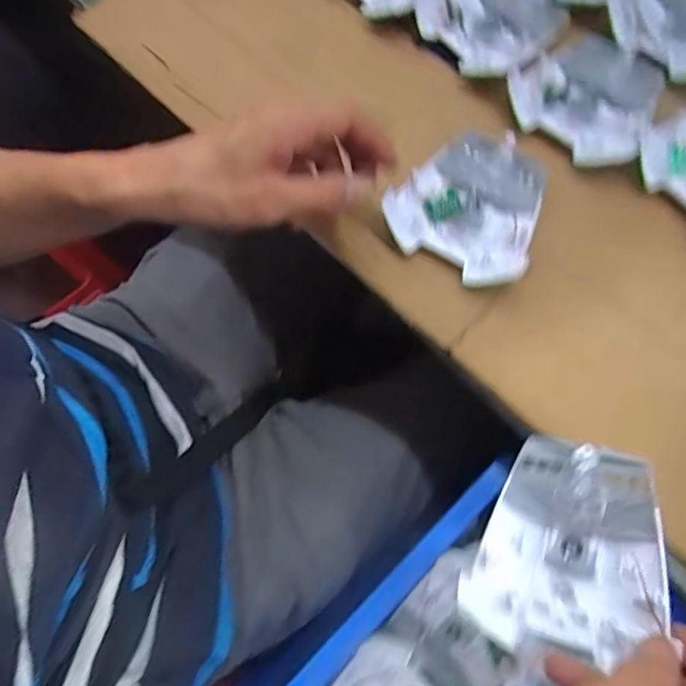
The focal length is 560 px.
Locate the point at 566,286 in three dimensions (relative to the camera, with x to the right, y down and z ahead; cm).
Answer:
(15.5, -3.9, 38.7)

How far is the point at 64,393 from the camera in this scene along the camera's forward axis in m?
0.36

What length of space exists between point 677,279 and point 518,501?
194 millimetres

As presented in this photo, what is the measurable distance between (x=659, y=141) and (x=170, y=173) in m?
0.34

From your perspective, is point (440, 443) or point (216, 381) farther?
point (440, 443)

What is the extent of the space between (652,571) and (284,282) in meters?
0.41

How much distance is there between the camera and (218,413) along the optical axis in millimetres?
461

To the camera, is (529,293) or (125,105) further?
(125,105)

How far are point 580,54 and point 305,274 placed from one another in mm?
306

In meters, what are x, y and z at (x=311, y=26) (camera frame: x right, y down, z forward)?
(-0.026, -0.256, 0.449)

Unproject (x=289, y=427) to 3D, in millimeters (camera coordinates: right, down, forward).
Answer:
(-48, 75, 501)

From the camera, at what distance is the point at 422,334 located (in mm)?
370

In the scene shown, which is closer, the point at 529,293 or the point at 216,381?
the point at 529,293

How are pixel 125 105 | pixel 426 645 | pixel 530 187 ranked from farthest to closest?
pixel 125 105 > pixel 426 645 > pixel 530 187

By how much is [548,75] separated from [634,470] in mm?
287

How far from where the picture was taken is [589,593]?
0.977 feet

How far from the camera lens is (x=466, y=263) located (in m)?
0.37

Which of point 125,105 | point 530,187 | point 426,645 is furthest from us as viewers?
point 125,105

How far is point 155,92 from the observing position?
43.3 centimetres

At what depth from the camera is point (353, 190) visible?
0.34 meters

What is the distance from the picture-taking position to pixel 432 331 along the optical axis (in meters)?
0.37

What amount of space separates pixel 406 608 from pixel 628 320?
26.6 centimetres

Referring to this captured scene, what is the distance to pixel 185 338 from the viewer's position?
48.2 centimetres
